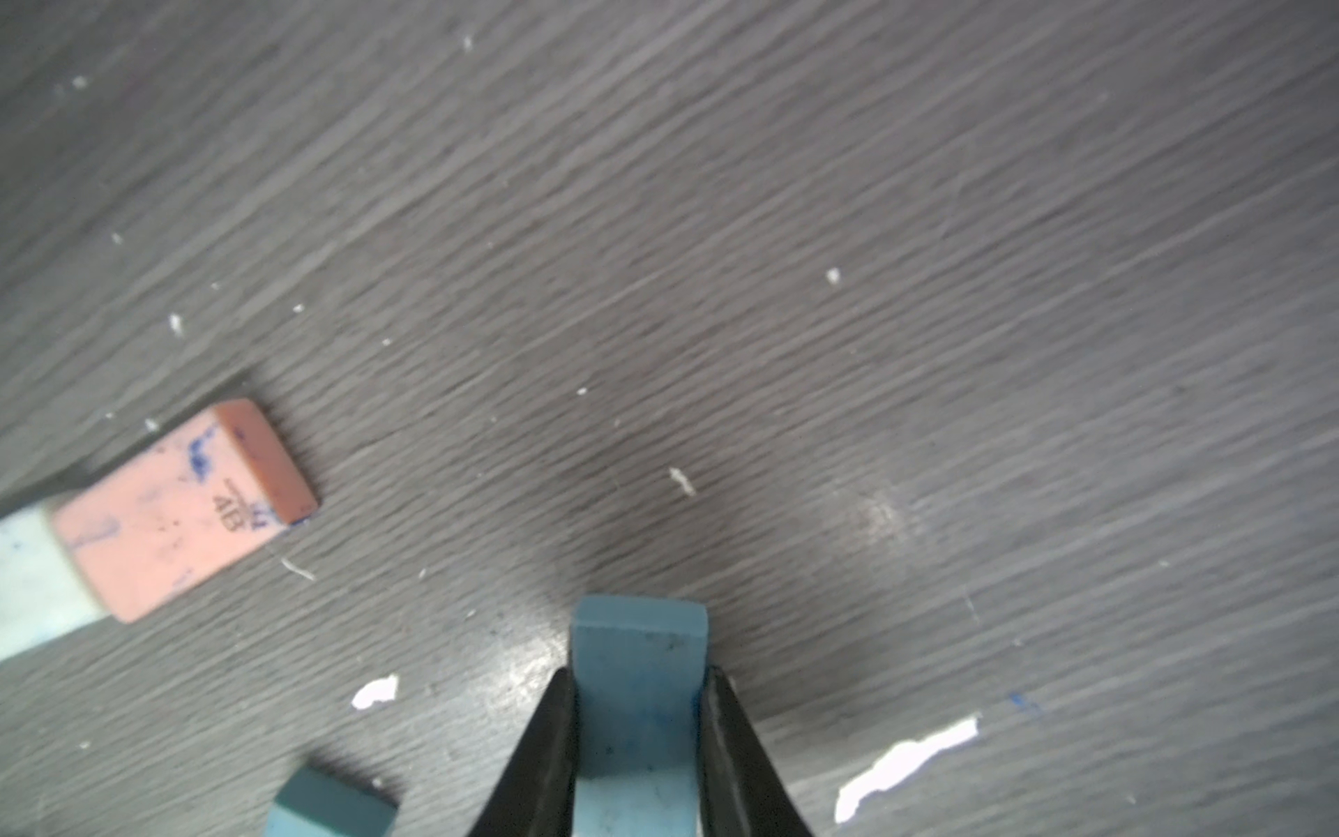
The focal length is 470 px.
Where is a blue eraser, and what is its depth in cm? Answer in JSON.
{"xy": [639, 640], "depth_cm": 8.1}
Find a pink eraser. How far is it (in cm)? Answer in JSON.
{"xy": [211, 492], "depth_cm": 8.6}
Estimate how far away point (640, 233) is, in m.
0.079
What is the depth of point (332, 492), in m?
0.094
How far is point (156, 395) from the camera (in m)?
0.095
